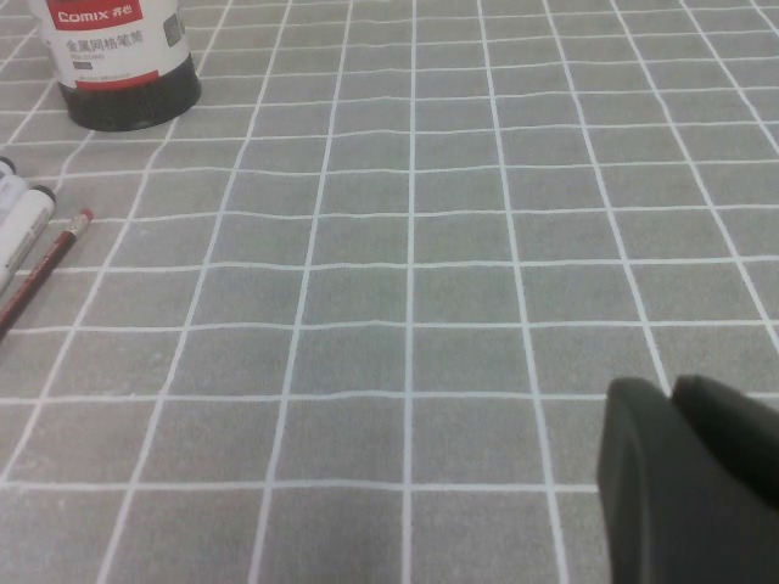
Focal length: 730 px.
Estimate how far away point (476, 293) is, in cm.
31.6
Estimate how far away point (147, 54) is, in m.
0.419
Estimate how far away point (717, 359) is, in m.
0.281
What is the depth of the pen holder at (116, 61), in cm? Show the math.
Actual span ~ 7.7 cm
Opposite edges: (56, 72), (187, 38)
Span in pixels = sqrt((187 - 56)**2 + (72 - 38)**2) = 135 px
Depth = focal length * actual span / span in pixels = 730 * 7.7 / 135 = 41.6 cm
